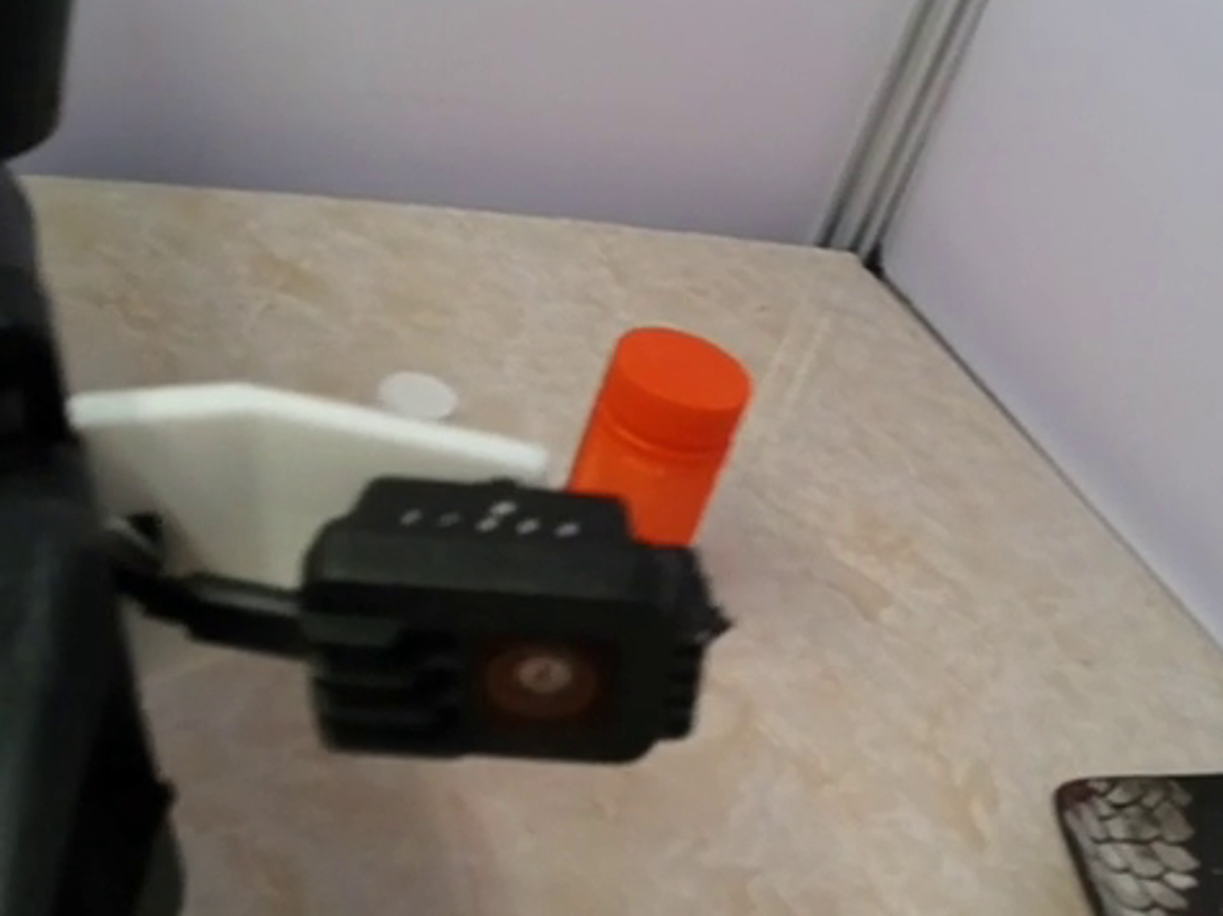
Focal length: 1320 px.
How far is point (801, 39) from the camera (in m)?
0.83
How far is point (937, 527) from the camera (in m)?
0.64
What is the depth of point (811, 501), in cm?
62.2
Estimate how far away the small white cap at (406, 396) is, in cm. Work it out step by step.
Physical size ≈ 3.0 cm
Opposite edges: (377, 396), (455, 396)
Size in the image = 455 - 377 = 78 px
Depth = focal length × physical size / size in the image = 1320 × 3.0 / 78 = 50.8 cm
